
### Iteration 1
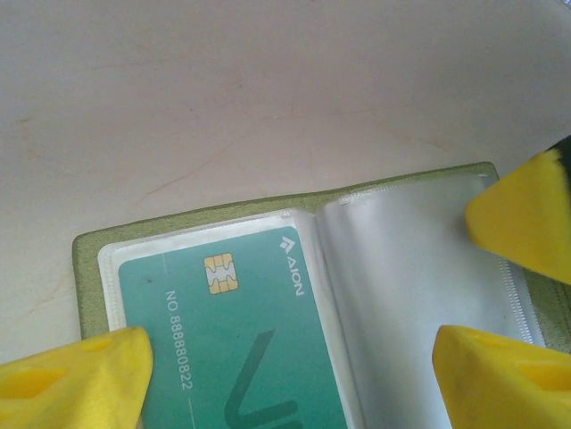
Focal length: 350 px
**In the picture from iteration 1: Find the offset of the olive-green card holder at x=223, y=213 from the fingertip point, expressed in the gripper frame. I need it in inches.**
0.9 inches to the left, 0.8 inches up, 1.5 inches forward


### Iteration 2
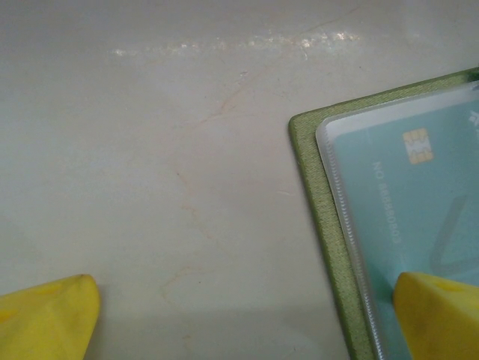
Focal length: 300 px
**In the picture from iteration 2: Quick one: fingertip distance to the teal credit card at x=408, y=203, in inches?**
2.5 inches


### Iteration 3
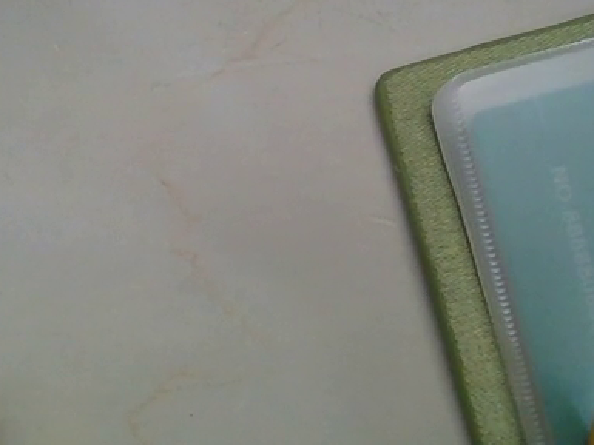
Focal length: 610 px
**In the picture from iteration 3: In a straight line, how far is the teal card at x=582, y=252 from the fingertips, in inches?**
2.3 inches

